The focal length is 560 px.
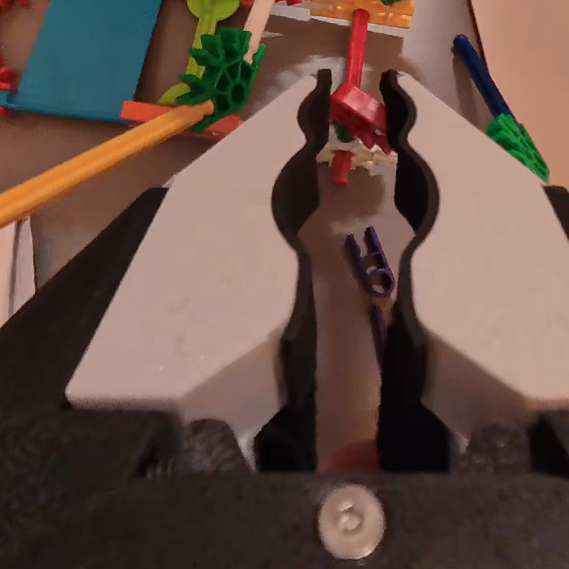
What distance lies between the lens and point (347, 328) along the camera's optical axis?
199 millimetres

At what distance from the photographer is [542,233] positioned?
0.269 feet

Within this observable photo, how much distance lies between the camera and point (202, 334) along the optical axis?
0.076m

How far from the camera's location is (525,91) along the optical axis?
19.4cm

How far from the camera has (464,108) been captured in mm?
197

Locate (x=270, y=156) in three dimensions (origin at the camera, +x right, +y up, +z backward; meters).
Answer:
(-0.002, 0.023, -0.099)

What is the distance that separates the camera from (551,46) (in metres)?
0.193

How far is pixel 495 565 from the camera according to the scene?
0.053 m

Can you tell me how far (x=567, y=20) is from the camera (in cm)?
19.3

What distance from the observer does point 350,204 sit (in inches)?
7.81

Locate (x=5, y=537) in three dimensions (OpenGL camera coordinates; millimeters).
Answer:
(-24, -21, -63)
